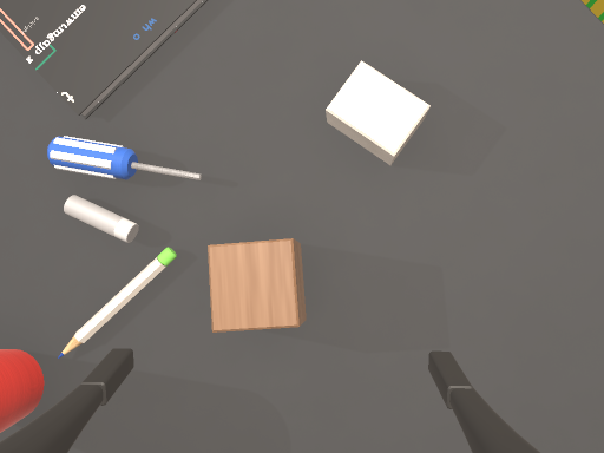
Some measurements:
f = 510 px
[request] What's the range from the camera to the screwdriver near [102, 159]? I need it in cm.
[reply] 33.8 cm.
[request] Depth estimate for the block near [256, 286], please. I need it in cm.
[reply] 29.2 cm.
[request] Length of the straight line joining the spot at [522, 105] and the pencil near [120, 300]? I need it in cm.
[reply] 29.7 cm.
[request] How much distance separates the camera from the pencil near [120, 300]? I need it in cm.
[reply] 34.1 cm.
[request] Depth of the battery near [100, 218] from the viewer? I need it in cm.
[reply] 34.2 cm.
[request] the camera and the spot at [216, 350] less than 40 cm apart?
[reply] Yes.
